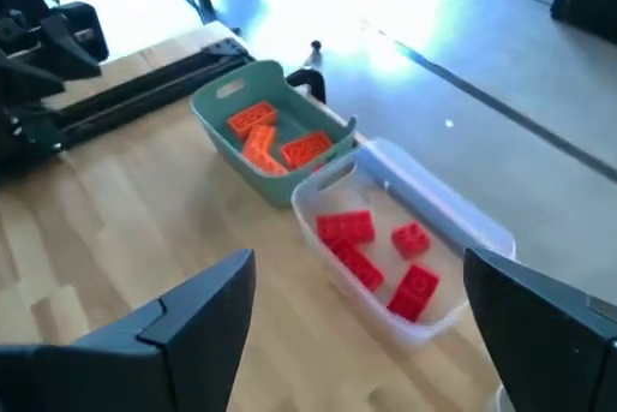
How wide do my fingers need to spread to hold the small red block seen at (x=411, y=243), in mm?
Roughly 38 millimeters.
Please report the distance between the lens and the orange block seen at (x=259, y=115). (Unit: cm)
Roughly 56.5 centimeters.
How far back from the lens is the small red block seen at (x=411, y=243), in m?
Roughly 0.433 meters.
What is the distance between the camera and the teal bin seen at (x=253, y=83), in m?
Roughly 0.561 meters.
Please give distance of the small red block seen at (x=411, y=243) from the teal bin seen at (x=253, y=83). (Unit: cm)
Roughly 32.0 centimeters.
